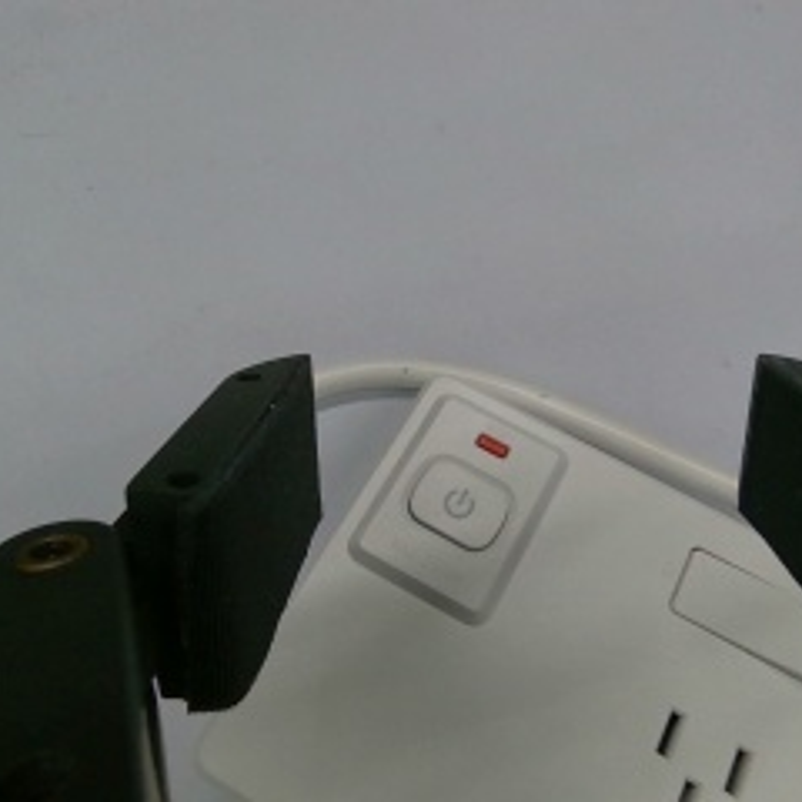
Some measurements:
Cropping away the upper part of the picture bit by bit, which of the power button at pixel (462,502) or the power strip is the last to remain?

the power strip

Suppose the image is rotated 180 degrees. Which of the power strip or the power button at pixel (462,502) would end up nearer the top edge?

the power strip

